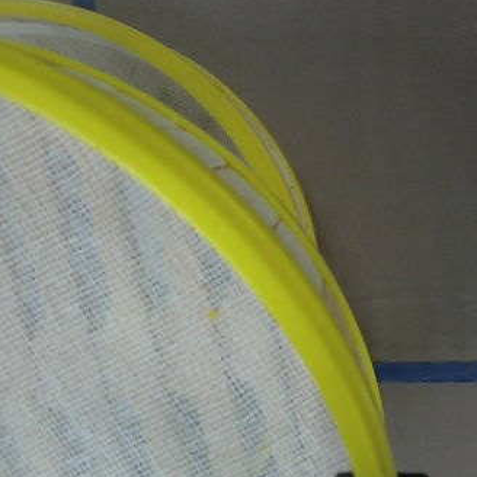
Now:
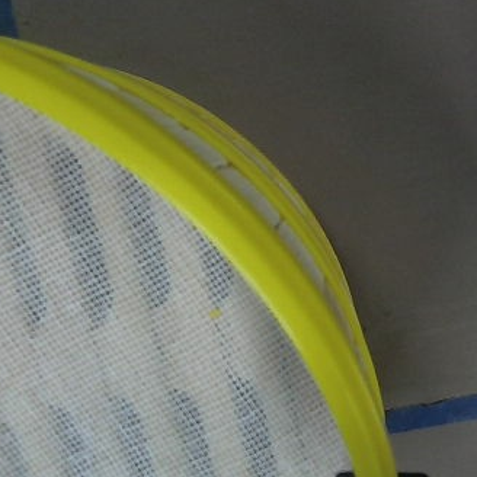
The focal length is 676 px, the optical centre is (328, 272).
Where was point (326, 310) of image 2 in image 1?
moved
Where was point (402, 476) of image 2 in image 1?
on the gripper
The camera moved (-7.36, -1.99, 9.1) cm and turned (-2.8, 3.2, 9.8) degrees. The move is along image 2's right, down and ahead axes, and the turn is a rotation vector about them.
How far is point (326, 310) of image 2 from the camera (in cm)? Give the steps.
In image 1: it moved, so can't triangulate
Depth by eye: about 12.2 cm
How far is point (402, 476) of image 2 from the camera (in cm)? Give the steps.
In image 1: it moves with the camera, so can't triangulate
Depth by eye: about 15.2 cm
